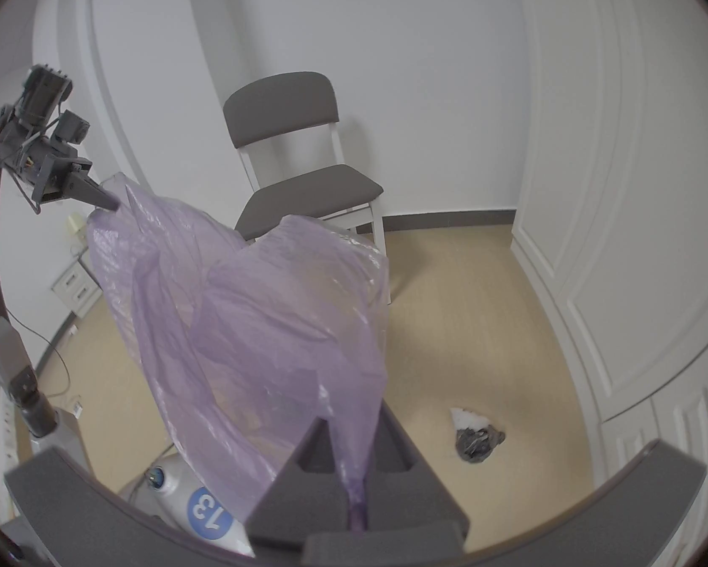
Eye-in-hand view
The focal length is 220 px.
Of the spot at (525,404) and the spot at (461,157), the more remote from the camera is the spot at (461,157).
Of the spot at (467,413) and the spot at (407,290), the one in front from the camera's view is the spot at (467,413).
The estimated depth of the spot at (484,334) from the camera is 0.63 m.
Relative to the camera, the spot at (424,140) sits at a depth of 0.81 m.
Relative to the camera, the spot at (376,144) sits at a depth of 0.84 m.
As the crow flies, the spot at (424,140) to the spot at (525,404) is 1.02 m.
